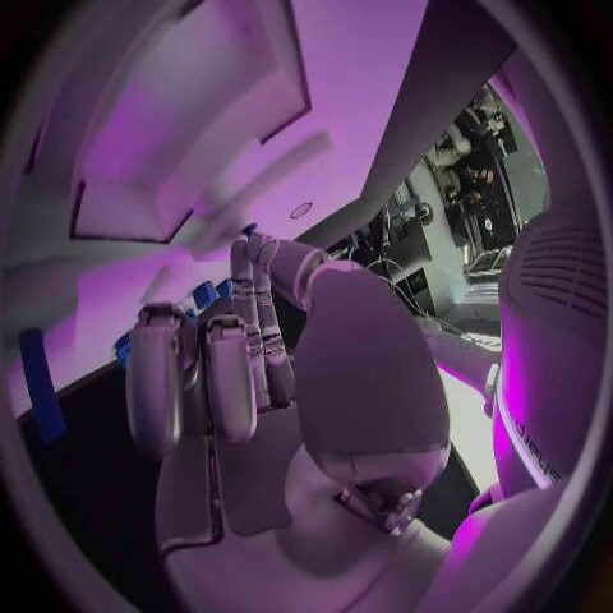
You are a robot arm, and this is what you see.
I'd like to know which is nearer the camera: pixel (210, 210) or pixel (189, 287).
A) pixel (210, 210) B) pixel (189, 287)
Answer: A
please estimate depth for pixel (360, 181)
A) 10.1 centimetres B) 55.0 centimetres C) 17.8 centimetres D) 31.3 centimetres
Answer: C
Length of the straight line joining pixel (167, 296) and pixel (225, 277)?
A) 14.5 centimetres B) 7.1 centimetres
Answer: B
